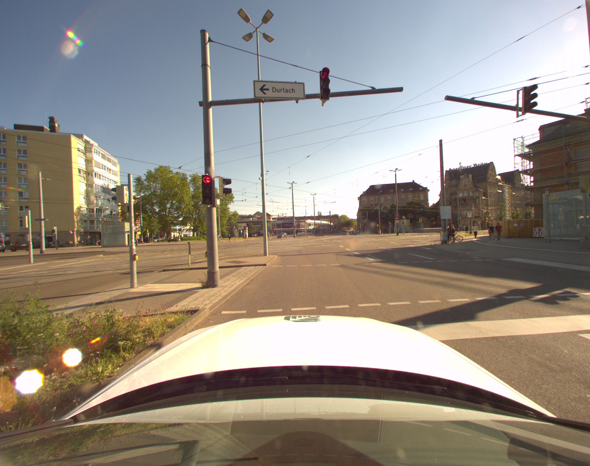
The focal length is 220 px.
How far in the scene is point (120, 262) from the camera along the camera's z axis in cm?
1415

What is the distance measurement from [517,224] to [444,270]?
2565 centimetres

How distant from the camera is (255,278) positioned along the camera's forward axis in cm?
752

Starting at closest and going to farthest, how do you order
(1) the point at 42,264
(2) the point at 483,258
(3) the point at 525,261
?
(3) the point at 525,261, (2) the point at 483,258, (1) the point at 42,264

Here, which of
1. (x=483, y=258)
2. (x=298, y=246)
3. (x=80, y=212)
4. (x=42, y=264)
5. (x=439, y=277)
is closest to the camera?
(x=439, y=277)

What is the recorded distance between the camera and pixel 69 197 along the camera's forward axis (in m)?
45.1

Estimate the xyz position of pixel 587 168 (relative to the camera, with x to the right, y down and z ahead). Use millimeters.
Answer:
(30512, -6588, 23355)

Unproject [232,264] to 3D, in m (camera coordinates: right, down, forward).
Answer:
(-3.17, 1.53, 10.47)

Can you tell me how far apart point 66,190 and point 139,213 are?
13069 millimetres

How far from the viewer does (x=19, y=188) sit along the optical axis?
42833 mm

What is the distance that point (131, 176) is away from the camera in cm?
696

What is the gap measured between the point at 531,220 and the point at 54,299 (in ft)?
121

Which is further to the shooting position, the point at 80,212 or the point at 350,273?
the point at 80,212

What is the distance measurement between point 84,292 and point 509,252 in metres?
20.6

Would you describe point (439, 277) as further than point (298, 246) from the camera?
No

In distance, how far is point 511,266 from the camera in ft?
30.4

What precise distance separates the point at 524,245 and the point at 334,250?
13804 mm

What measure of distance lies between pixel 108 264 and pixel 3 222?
2089 inches

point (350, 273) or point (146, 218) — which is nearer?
point (350, 273)

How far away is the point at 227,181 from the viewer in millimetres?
6402

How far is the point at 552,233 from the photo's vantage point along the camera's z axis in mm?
19637

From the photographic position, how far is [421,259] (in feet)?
39.5

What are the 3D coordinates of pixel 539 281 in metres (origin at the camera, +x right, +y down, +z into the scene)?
(7.08, 1.46, 6.50)
